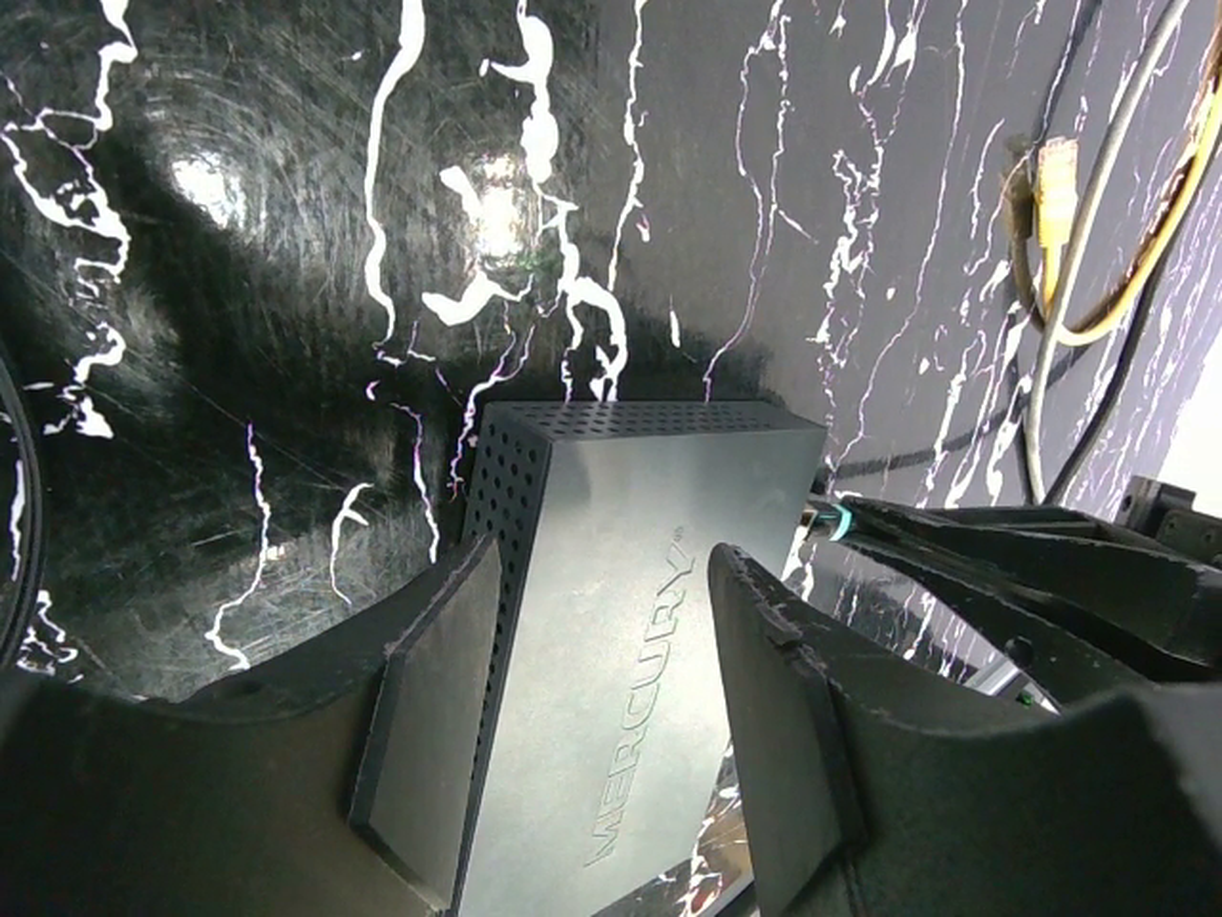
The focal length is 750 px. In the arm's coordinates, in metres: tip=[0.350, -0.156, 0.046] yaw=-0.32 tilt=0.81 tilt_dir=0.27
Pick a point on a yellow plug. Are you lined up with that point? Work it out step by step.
Yellow plug: pixel (1058, 153)
Going straight down, the gripper lands at: (569, 539)
Gap right in the image ≈ 0.241 m
Gap up in the image ≈ 0.069 m
Image right, in the arm's axes = (cos(yaw), sin(yaw)) = (cos(-0.32), sin(-0.32)) = (0.949, -0.315)
Image up, in the arm's axes = (-sin(yaw), cos(yaw)) = (0.315, 0.949)
Move = gap right × image right + gap up × image up = 0.241 × (0.949, -0.315) + 0.069 × (0.315, 0.949) = (0.250, -0.010) m
Target = tip + move = (0.350, -0.156) + (0.250, -0.010) = (0.600, -0.166) m
Distance to move = √(0.250² + (-0.010)²) = 0.250 m
Lined up (within 0.02 m)? 0.250 ≥ 0.02, so no
